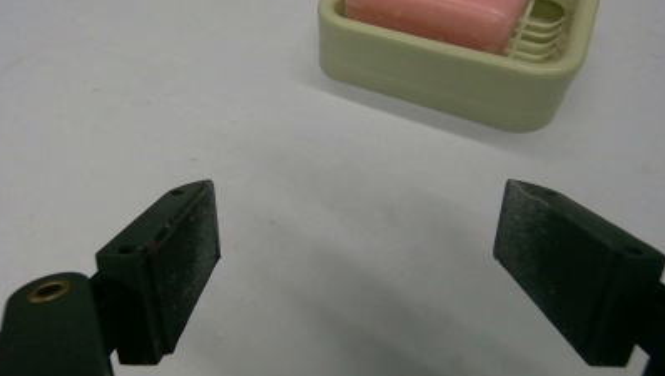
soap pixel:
(436, 7)
